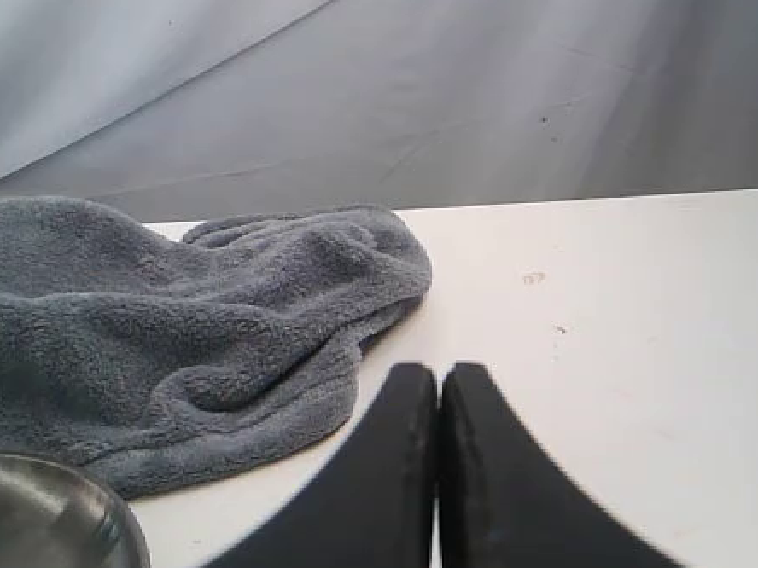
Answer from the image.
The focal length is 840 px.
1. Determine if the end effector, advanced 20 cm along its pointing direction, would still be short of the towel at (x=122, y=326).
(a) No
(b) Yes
(b)
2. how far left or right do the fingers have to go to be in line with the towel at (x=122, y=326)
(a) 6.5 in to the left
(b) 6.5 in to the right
(a)
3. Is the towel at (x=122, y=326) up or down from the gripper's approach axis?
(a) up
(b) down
(b)
